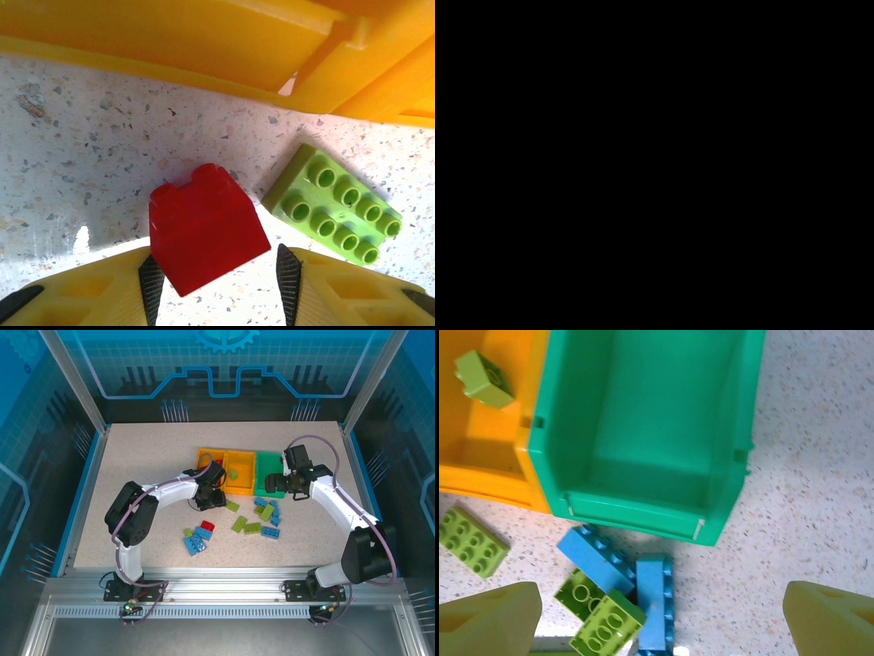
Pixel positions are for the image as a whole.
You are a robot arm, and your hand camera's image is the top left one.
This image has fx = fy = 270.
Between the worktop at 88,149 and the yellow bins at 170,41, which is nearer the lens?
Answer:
It looks like the yellow bins is nearer.
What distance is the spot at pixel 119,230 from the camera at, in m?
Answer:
Estimated at 0.100 meters.
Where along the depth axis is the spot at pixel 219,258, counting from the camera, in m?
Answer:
I'd say 0.077 meters.
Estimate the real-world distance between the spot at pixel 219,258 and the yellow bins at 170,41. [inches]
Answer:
Roughly 2.3 inches.
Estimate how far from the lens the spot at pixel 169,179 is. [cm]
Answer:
Looks like 9.9 centimeters.
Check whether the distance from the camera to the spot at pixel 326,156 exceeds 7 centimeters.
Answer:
Yes.
